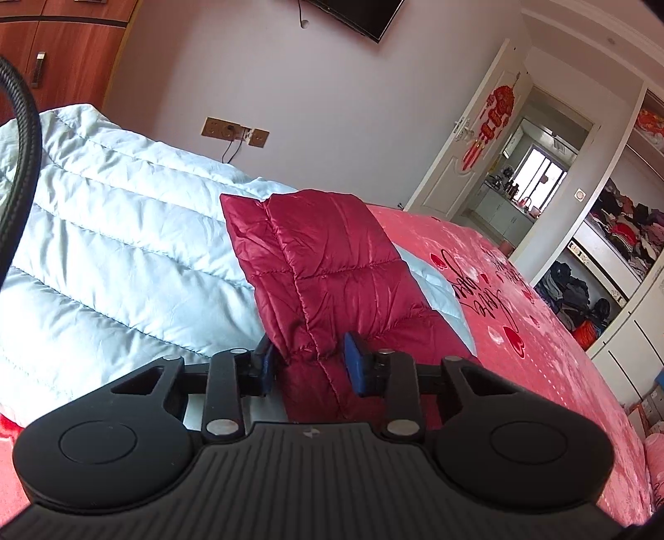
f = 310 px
**Which lies at a shorter distance from the camera: the pale blue channel-stitched duvet at column 103, row 258 or the surface at column 154, row 80?**
the pale blue channel-stitched duvet at column 103, row 258

**Less than 200 centimeters between the lens and the surface at column 335, row 97? Return a boolean.**
true

**Which is the more faraway one, the surface at column 530, row 334 or the surface at column 424, row 175?**
the surface at column 424, row 175

**Give me the depth of the surface at column 126, row 212.**
~17.9 centimeters

**Tell me the distance from the viewpoint to the surface at column 474, row 405.**
~6.2 centimeters

